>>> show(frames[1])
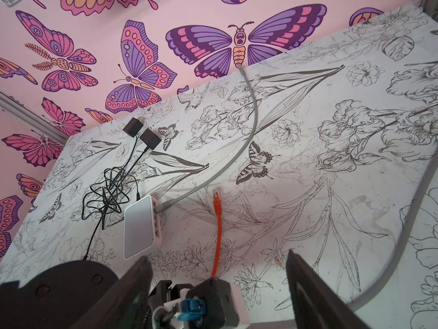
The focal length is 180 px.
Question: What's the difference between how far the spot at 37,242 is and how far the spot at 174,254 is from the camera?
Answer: 0.175 meters

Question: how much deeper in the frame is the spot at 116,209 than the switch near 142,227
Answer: 0.085 meters

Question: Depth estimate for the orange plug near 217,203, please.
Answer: 0.329 meters

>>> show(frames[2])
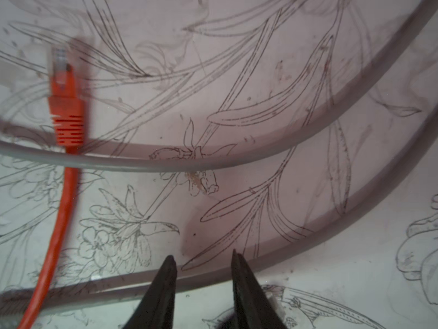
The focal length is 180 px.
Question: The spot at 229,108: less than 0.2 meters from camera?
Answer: yes

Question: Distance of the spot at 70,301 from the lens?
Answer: 0.100 meters

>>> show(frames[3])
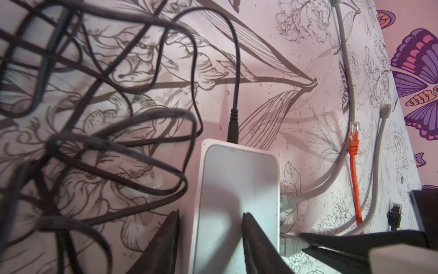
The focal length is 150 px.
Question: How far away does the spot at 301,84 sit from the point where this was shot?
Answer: 0.192 meters

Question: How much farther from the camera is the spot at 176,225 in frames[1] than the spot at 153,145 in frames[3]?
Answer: 0.256 meters

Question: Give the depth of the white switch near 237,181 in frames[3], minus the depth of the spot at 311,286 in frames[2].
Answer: -0.022 meters

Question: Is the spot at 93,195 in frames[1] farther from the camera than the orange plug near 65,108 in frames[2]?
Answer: yes

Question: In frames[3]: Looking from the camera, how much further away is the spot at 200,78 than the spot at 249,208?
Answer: 0.022 meters

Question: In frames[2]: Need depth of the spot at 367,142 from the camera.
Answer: 0.114 meters

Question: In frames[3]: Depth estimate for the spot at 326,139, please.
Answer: 0.207 meters

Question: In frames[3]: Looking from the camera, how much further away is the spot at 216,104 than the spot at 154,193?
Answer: 0.032 meters

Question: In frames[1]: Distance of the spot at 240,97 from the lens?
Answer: 0.457 meters

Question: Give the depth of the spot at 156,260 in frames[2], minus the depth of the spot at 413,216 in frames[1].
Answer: -0.121 meters

